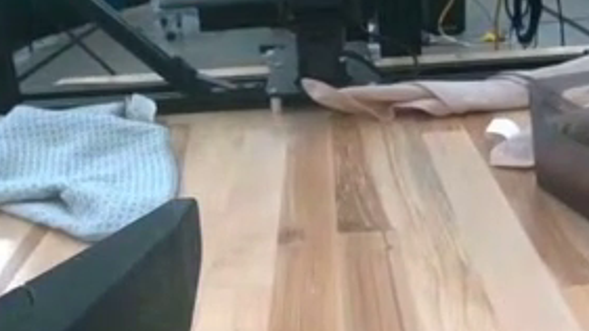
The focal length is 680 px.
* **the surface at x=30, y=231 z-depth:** 54.0 centimeters.
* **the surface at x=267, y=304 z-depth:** 42.7 centimeters.
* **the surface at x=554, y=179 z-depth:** 51.1 centimeters.
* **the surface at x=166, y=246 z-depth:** 9.1 centimeters.
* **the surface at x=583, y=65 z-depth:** 67.5 centimeters.
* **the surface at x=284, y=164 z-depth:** 62.0 centimeters.
